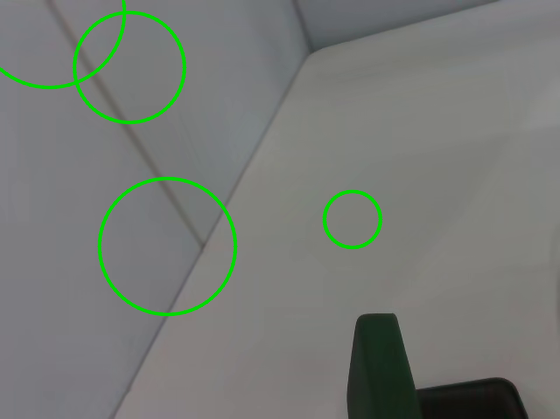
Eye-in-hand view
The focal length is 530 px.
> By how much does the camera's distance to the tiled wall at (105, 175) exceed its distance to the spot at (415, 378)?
0.076 metres.
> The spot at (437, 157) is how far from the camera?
0.451 metres.
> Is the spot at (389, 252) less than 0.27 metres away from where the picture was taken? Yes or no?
No.
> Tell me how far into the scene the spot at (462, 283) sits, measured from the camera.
0.341 metres.
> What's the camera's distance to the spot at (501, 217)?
0.373 metres.
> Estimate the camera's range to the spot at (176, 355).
0.391 metres.
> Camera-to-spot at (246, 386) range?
0.346 metres.
